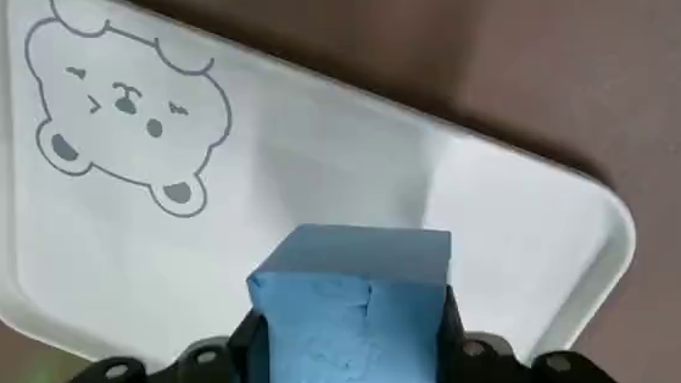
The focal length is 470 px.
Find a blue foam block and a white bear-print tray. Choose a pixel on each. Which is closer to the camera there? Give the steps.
Blue foam block: at (351, 297), depth ~ 12.9 cm
White bear-print tray: at (163, 150), depth ~ 22.7 cm
Compare the depths: 12.9 < 22.7
Closer to the camera: blue foam block
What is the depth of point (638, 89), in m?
0.18
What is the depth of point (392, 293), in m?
0.13
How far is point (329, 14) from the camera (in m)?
0.19
